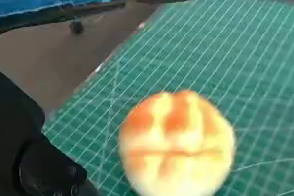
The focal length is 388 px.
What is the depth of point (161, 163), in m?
0.231
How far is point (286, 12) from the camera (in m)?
0.390
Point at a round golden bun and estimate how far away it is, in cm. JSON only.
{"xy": [177, 149], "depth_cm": 23.3}
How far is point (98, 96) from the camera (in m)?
0.339
